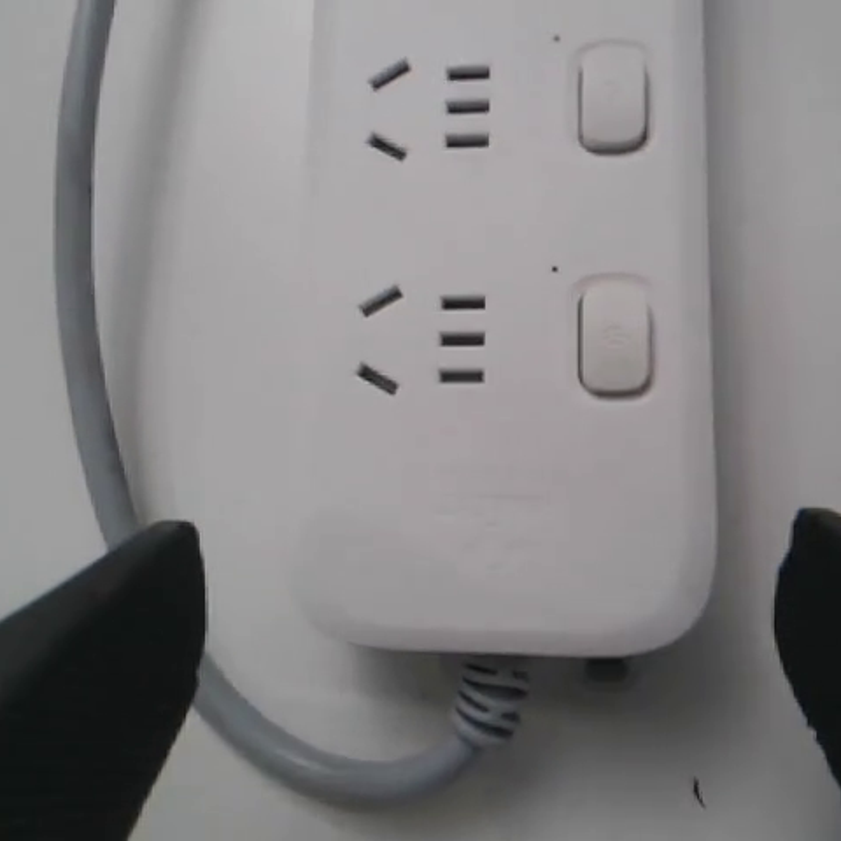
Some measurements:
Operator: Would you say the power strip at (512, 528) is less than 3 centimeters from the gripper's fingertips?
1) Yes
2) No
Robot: 1
